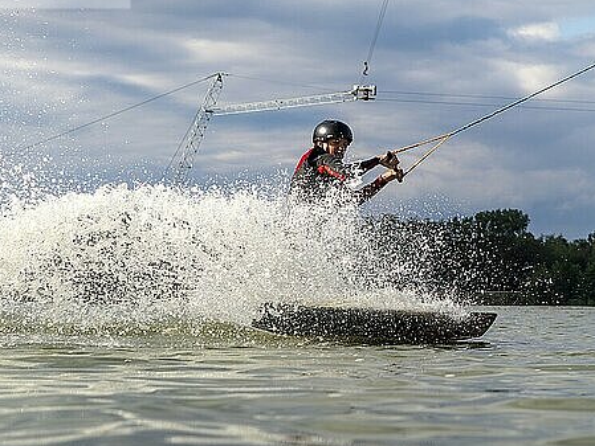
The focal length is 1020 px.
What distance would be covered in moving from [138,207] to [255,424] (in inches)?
346

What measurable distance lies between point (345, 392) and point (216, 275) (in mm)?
6387

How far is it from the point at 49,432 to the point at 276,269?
7657 mm

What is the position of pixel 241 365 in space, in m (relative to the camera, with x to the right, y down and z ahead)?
(-0.44, 1.14, 8.17)

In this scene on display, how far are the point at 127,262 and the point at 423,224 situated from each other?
6.21 metres

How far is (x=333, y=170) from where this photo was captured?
492 inches

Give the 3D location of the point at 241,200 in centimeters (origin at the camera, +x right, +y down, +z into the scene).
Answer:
(-71, -29, 1314)

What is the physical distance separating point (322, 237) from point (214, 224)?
1.44m

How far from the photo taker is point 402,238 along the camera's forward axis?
14.0 metres

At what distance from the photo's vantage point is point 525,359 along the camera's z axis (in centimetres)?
942

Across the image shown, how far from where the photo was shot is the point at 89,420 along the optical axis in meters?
5.16

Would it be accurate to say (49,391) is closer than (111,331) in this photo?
Yes

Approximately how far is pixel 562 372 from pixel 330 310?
3562mm

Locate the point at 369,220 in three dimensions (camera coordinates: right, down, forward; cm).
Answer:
(90, -3, 1289)

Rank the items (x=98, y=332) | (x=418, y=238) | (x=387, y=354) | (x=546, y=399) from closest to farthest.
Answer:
(x=546, y=399) < (x=387, y=354) < (x=98, y=332) < (x=418, y=238)

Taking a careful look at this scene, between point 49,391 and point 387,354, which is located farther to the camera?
point 387,354

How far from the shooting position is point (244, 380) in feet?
23.3

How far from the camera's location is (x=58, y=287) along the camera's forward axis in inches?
529

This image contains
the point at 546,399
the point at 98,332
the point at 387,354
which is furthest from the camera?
the point at 98,332

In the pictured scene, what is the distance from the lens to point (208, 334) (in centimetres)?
1181

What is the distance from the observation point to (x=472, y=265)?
77.7 metres

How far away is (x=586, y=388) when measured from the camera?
684cm

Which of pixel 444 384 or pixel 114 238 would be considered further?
pixel 114 238
